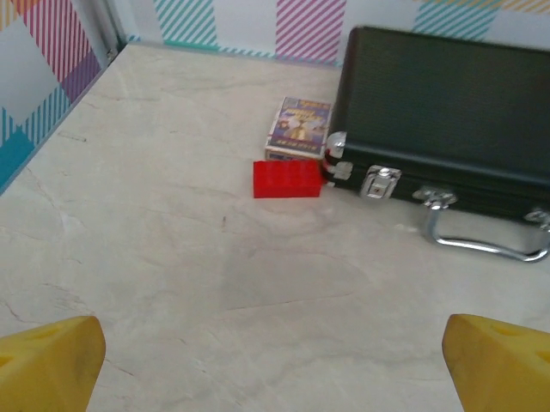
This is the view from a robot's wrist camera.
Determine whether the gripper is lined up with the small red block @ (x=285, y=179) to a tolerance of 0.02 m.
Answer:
No.
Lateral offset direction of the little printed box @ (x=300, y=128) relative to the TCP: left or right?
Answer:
Looks like right.
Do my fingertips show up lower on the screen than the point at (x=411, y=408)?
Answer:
No.
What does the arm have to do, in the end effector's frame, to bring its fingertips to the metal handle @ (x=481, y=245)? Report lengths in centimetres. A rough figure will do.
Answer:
Move 18 cm right, 8 cm down and 17 cm forward.
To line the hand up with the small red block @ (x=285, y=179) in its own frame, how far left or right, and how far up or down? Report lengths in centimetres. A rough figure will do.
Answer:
Go 1 cm right and 4 cm down.
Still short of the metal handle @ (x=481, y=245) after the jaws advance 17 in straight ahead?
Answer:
No.
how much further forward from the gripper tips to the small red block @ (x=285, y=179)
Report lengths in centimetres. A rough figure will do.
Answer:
About 23 cm.
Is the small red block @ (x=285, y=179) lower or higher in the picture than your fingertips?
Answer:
The small red block @ (x=285, y=179) is higher in the picture.
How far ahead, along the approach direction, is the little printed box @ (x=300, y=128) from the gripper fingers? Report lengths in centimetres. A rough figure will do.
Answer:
Around 29 cm forward.
